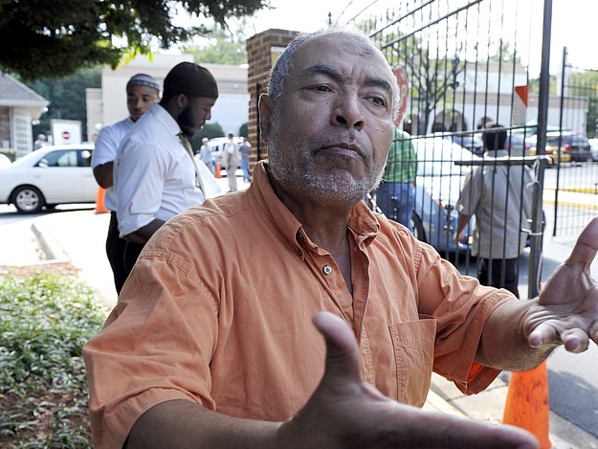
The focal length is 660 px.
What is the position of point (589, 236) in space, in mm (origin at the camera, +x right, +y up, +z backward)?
(686, -30, -1573)

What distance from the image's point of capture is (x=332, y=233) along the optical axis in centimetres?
178

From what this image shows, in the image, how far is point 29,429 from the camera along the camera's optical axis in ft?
11.7

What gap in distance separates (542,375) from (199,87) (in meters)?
2.66

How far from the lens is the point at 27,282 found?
6.77 metres

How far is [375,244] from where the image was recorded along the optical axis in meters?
1.87

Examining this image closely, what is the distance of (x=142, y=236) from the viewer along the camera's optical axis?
3755 millimetres

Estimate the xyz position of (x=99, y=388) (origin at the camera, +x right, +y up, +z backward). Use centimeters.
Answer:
(-36, -30, -118)

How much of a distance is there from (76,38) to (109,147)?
914 mm

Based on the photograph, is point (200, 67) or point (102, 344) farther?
point (200, 67)

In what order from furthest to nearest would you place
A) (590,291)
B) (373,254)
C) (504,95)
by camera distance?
1. (504,95)
2. (373,254)
3. (590,291)

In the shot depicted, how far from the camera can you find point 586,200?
1570cm

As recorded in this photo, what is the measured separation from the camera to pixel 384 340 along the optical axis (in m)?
1.62

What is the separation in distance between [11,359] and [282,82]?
3.45 m

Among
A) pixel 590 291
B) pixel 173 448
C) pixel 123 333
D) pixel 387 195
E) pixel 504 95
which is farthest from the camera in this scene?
pixel 504 95

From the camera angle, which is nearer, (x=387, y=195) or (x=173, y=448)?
(x=173, y=448)

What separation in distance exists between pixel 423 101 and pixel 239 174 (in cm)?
1891

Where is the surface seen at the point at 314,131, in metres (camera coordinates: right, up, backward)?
(0.04, 0.24, -1.70)

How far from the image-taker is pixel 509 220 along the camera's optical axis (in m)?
5.43

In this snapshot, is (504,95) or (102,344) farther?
(504,95)

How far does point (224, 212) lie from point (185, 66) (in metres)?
2.72

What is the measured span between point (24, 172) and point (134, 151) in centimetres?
1275

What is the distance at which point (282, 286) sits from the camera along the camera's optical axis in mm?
1507
